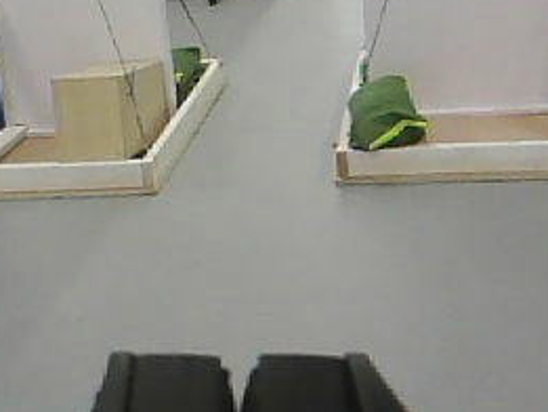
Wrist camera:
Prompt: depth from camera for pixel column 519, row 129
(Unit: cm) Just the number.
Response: 302.6

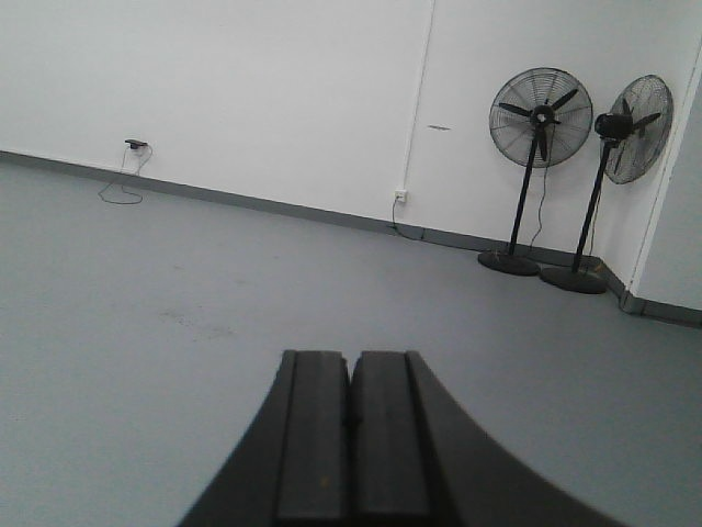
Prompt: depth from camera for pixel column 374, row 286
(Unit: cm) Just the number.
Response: 291.9

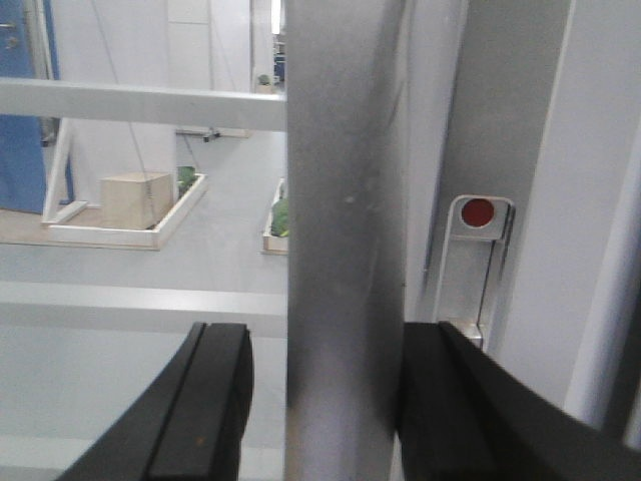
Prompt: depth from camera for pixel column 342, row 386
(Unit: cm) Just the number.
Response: 9.5

